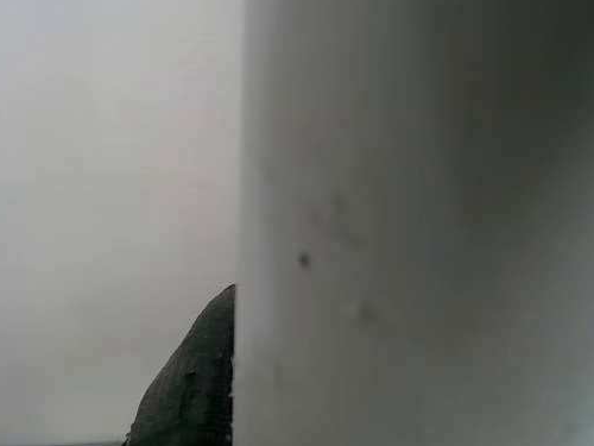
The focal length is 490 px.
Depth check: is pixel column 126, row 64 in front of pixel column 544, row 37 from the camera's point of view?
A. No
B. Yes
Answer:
A
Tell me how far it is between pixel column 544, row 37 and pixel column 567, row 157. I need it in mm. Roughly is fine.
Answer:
16 millimetres
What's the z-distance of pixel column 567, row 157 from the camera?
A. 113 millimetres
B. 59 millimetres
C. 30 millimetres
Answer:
B
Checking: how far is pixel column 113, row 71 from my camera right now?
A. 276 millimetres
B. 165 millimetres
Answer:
A
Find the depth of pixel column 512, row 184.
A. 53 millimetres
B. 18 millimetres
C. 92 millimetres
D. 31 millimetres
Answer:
A
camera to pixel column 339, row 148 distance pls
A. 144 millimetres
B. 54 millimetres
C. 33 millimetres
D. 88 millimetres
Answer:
B
